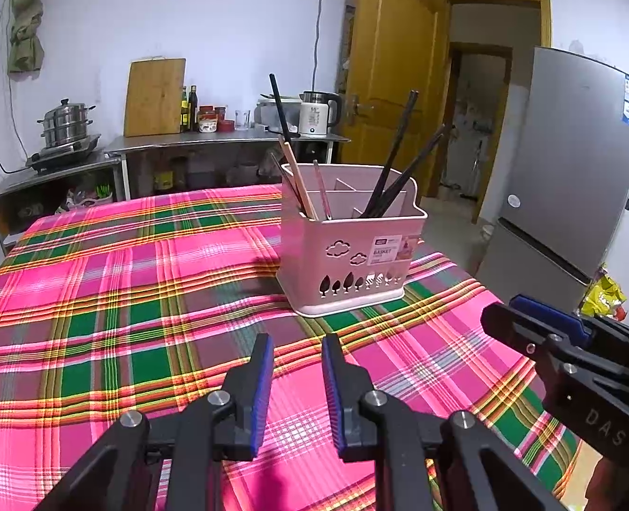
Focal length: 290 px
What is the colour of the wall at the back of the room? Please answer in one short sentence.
The wall is white.
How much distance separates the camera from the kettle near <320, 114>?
~132.2 centimetres
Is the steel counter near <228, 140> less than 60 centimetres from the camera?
No
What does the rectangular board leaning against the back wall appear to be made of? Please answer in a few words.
Wood
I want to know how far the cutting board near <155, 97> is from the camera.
~122.5 centimetres
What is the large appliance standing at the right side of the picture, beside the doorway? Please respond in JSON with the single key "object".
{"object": "refrigerator"}
